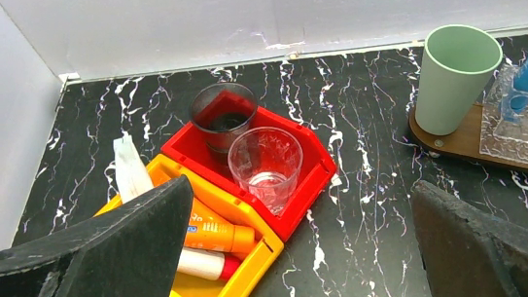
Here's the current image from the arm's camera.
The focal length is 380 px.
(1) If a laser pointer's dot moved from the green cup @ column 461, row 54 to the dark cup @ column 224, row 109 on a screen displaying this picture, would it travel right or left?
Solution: left
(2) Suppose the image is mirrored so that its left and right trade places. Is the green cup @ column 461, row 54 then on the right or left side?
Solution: left
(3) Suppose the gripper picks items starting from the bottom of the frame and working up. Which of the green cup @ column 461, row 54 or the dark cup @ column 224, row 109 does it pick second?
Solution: the green cup
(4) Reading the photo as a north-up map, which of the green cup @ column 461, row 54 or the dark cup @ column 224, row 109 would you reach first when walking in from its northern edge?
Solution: the green cup
